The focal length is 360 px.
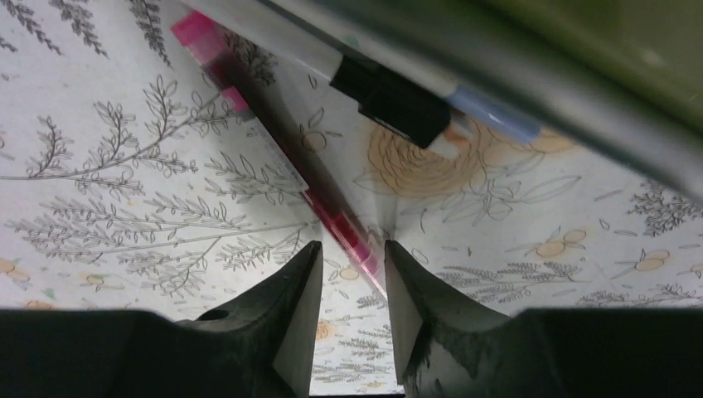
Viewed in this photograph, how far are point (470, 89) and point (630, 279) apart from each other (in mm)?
140

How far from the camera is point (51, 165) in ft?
0.43

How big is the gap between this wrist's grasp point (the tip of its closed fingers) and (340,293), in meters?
0.04

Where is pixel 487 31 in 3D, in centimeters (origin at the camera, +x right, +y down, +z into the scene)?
(3.0, -3.9, 8.0)

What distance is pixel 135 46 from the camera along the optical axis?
0.10 meters

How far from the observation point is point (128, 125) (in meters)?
0.12

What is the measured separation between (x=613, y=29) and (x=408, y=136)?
53mm

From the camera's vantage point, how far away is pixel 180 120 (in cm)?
11.5

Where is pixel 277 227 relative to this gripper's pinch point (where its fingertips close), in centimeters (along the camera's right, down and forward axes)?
(-3.2, -0.8, 0.0)

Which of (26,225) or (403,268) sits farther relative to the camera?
(26,225)

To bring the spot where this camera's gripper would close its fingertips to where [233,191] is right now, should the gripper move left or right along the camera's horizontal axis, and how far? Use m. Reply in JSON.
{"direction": "left", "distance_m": 0.045}

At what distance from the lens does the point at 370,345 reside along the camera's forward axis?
0.23 meters

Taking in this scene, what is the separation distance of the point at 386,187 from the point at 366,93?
1.79 inches

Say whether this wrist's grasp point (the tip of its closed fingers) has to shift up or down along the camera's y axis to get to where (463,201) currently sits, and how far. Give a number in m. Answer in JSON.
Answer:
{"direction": "up", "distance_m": 0.019}

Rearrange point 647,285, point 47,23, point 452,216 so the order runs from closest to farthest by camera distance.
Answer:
1. point 47,23
2. point 452,216
3. point 647,285

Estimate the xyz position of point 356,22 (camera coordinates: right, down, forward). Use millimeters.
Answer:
(0, -42, 83)

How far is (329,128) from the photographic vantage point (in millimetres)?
115

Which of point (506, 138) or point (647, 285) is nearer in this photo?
point (506, 138)

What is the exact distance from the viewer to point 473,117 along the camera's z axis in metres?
0.10

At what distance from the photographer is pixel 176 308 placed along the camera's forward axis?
0.20 metres

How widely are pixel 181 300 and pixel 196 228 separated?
66mm

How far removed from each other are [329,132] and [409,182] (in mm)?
35

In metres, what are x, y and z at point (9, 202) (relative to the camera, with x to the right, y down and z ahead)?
(-0.141, 0.000, 0.145)

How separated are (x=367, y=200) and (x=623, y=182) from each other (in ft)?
0.30

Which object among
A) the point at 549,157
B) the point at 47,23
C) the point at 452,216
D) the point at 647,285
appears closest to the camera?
the point at 47,23

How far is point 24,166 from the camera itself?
13.1cm

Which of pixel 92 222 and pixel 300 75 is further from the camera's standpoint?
pixel 92 222
